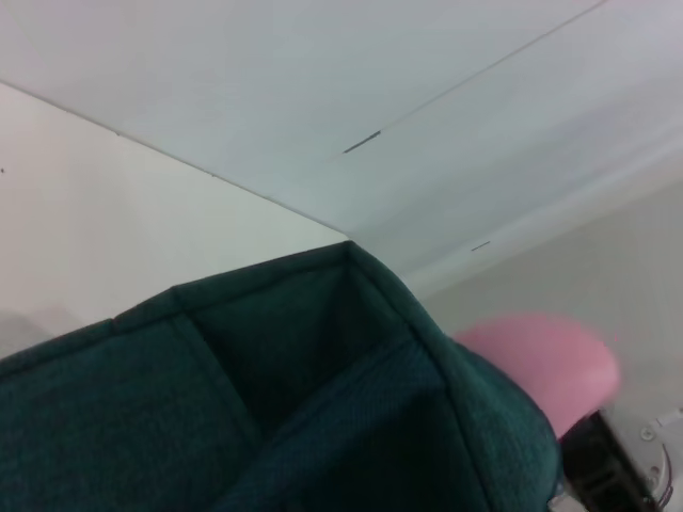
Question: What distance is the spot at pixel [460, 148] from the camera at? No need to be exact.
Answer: 74 centimeters.

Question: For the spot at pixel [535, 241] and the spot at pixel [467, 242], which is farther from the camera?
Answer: The spot at pixel [535, 241].

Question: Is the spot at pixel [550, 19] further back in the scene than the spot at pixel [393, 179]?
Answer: No.

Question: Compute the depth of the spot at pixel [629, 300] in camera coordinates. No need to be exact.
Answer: 136 centimeters.

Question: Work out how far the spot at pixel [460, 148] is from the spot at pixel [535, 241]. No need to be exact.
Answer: 68 centimeters.

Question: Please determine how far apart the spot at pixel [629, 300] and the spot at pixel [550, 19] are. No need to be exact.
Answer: 96 centimeters.

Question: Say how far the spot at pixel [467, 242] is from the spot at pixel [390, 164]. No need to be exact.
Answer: 48 centimeters.

